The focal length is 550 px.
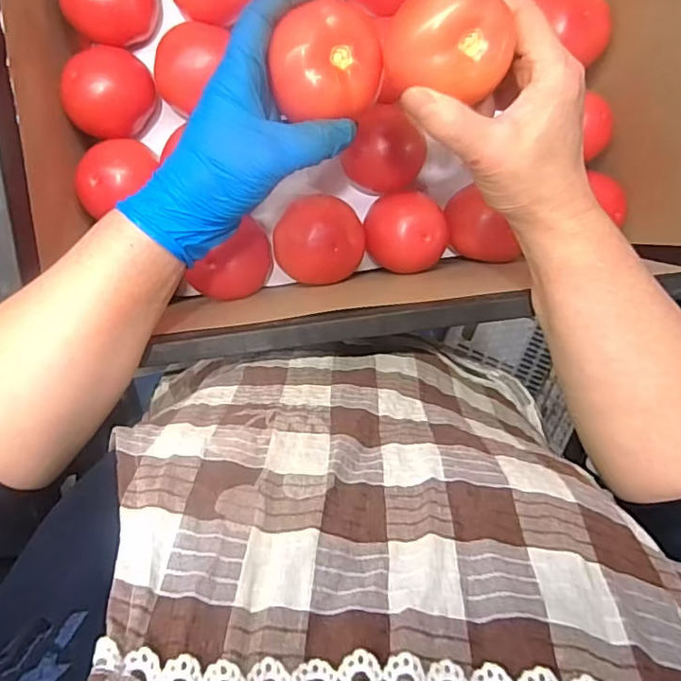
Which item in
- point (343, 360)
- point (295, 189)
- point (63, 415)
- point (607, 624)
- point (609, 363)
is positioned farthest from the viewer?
point (295, 189)

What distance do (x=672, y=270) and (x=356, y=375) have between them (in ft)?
0.760

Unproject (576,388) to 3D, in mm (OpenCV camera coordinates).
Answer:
(139, 25, 346)

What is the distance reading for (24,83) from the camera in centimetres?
34.2

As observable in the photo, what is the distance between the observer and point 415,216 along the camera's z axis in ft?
1.439

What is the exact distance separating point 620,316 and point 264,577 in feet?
0.764

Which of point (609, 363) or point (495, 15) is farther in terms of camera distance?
point (609, 363)

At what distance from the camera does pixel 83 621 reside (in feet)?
0.659

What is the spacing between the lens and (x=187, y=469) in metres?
0.253

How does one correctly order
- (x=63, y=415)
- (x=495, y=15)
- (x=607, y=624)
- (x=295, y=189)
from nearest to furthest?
(x=607, y=624) < (x=495, y=15) < (x=63, y=415) < (x=295, y=189)

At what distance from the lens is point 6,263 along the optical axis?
1.059 feet

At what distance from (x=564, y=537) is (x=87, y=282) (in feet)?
0.838

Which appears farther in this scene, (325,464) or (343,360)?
(343,360)

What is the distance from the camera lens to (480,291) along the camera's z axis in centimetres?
38.8

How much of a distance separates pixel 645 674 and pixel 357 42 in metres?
0.302

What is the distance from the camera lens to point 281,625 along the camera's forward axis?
20.9 centimetres

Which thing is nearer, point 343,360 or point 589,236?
point 589,236

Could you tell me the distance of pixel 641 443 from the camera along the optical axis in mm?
329

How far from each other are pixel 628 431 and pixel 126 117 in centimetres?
41.4

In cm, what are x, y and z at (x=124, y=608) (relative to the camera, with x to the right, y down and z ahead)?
(-7.7, 9.2, 20.3)

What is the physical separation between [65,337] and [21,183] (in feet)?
0.433

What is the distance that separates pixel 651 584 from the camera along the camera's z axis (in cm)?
24.5

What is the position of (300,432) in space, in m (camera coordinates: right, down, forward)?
(-0.022, 0.045, 0.289)
